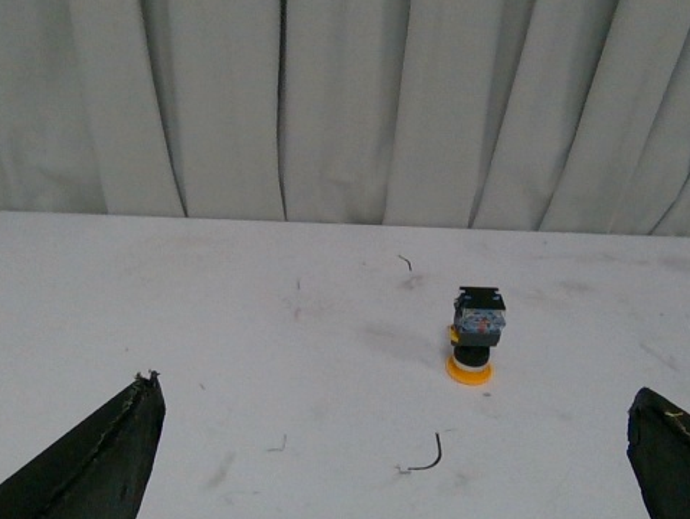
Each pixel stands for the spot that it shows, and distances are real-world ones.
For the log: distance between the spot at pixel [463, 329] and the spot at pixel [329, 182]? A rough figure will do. The straight-line distance between the spot at pixel [463, 329] and the spot at pixel [329, 182] is 289 millimetres.
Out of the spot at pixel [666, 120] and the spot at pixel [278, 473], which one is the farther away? Comparing the spot at pixel [666, 120] with the spot at pixel [278, 473], the object at greater depth is the spot at pixel [666, 120].
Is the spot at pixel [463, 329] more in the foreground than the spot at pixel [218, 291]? Yes.
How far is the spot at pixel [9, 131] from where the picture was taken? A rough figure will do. The spot at pixel [9, 131] has a depth from the camera of 636 millimetres.
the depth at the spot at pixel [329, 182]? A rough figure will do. The distance between the lens and the spot at pixel [329, 182] is 673 millimetres.
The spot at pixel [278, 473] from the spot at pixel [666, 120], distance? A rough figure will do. Taking depth into account, the spot at pixel [278, 473] and the spot at pixel [666, 120] are 539 millimetres apart.
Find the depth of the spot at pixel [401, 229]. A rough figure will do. The camera is separated from the spot at pixel [401, 229] by 705 millimetres.
